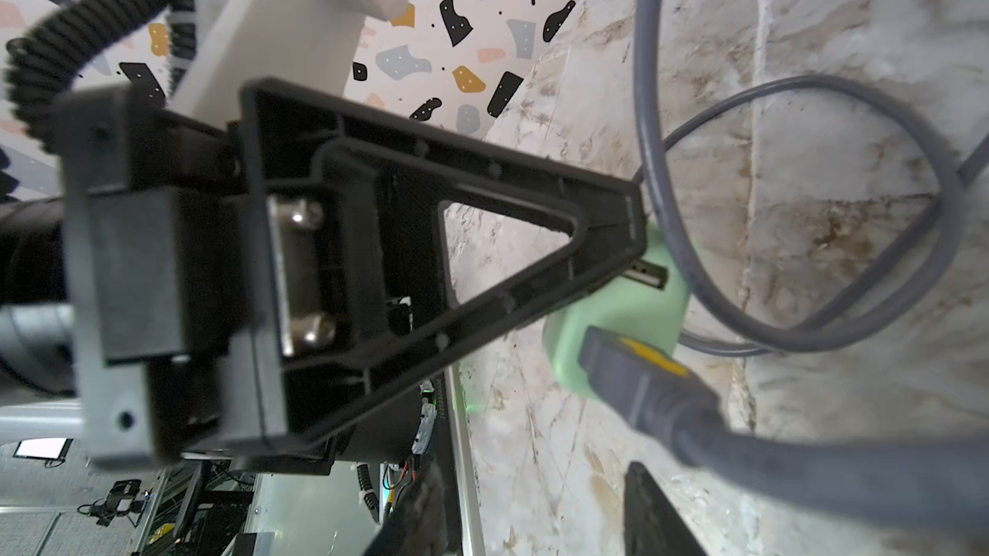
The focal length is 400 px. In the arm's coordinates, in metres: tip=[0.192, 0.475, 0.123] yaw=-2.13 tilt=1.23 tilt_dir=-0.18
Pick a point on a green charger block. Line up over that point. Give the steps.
Green charger block: at (623, 324)
Going straight down, the gripper lands at: (725, 513)
Error right in the picture ≈ 0.035 m (measured parallel to the ground, though from here the point appears left of the landing spot)
Error up in the picture ≈ 0.025 m
Picture right, in the arm's axes = (cos(yaw), sin(yaw)) = (cos(-2.13), sin(-2.13)) = (-0.531, -0.848)
Picture up, in the arm's axes = (-sin(yaw), cos(yaw)) = (0.848, -0.531)
Move = error right × picture right + error up × picture up = 0.035 × (-0.531, -0.848) + 0.025 × (0.848, -0.531) = (0.003, -0.043) m
New position = tip + move = (0.192, 0.475) + (0.003, -0.043) = (0.195, 0.432) m
Length of the move = √(0.003² + (-0.043)²) = 0.043 m
Lined up before the move (within 0.02 m)? 0.043 ≥ 0.02, so no
